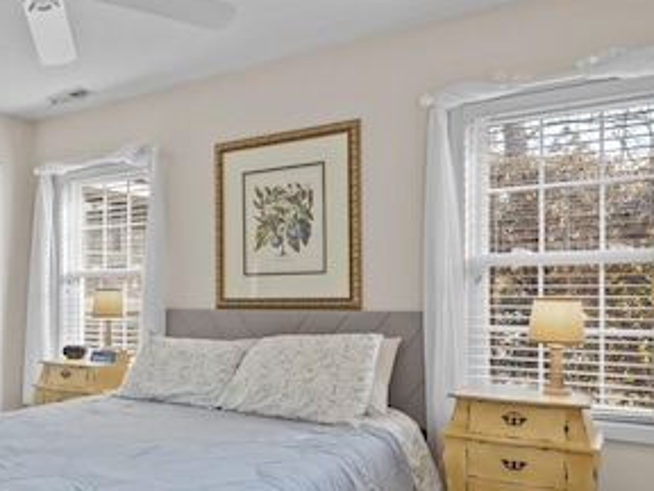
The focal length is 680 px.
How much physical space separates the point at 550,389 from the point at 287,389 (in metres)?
1.03

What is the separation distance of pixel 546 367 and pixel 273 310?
132 centimetres

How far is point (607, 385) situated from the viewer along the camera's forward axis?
3037 millimetres

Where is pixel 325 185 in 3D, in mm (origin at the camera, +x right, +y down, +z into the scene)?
(-29, -301, 3590)

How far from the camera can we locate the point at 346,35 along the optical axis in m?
3.52

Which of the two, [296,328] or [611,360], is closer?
[611,360]

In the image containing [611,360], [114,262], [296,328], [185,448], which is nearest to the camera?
[185,448]

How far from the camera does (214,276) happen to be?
388 centimetres

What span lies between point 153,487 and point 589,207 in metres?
2.15

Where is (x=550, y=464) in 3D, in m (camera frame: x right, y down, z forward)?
(0.77, 0.79, 2.64)

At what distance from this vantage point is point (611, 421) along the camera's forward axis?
9.80 ft

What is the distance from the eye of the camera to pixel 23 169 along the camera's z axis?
456 cm

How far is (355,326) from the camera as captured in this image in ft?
11.4

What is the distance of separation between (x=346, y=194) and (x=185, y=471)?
1.86m

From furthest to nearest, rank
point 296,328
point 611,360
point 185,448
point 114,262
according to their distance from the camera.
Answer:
point 114,262, point 296,328, point 611,360, point 185,448

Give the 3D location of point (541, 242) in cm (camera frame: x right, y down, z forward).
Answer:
(87, 0, 318)

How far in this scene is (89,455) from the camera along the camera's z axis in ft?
7.07

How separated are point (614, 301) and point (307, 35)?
1.81 meters

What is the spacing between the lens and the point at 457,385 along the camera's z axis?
125 inches

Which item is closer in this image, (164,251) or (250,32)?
(250,32)

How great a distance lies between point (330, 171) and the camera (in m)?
3.59

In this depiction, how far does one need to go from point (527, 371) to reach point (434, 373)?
374mm

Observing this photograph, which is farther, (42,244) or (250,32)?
(42,244)
